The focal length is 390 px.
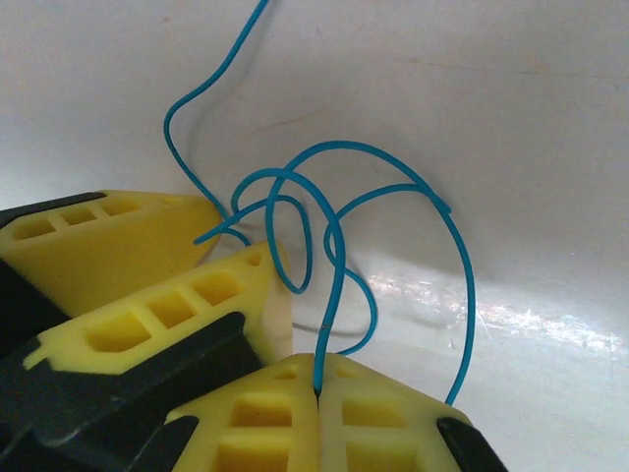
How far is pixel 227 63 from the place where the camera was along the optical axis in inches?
4.50

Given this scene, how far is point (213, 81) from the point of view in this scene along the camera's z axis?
119 millimetres

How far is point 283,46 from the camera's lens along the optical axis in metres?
0.107

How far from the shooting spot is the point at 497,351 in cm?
11.3

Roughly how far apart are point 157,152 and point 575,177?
0.424 ft

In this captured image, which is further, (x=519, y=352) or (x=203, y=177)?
(x=203, y=177)

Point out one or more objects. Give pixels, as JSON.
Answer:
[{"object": "blue cable", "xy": [339, 246]}]

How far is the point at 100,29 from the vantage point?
0.131 m

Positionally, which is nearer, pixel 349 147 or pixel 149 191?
pixel 349 147

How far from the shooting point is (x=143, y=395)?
0.064 meters

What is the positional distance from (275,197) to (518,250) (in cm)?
7.1

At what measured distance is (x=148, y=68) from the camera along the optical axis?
0.128m

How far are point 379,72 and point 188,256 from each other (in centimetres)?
8.5

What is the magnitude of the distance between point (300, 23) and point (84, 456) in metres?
0.106

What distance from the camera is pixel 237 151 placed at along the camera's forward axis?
0.126 meters

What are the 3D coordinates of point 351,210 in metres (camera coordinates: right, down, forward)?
(0.012, -0.008, 0.116)

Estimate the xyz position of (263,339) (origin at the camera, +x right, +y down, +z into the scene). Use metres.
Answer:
(-0.010, 0.022, 0.083)

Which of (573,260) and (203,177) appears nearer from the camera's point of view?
(573,260)
